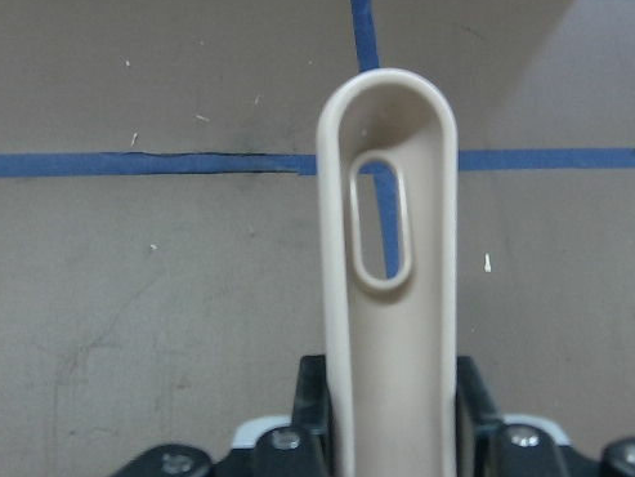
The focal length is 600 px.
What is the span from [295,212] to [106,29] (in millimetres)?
118

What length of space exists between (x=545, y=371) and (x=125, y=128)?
19.9 cm

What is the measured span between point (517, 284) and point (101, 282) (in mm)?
166

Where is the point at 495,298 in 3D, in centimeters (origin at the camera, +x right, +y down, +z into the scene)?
(7.3, 2.5, 24.6)

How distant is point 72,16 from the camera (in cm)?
27.0

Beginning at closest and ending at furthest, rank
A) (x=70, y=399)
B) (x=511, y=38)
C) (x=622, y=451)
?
(x=622, y=451) → (x=70, y=399) → (x=511, y=38)

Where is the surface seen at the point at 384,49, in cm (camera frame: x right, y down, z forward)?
(3.1, -8.8, 28.1)

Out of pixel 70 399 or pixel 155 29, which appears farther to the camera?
pixel 155 29

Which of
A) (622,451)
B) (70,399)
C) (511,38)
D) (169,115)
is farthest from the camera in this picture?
(511,38)

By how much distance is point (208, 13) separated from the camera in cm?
27.7

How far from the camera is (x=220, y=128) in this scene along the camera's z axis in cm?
25.9

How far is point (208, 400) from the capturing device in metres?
0.22

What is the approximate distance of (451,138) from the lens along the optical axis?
0.445 ft

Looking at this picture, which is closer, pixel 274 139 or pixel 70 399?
pixel 70 399

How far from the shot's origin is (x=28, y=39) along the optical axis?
0.867ft

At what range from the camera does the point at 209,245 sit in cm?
24.2

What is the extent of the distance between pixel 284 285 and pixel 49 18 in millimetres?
157

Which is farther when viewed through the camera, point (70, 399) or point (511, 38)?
point (511, 38)

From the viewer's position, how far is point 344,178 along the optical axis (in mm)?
145

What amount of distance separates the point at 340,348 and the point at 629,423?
16.3cm

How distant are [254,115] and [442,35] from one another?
0.330 ft

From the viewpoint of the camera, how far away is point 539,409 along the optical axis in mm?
232

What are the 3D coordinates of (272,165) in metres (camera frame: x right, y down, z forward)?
(-0.019, -0.031, 0.256)
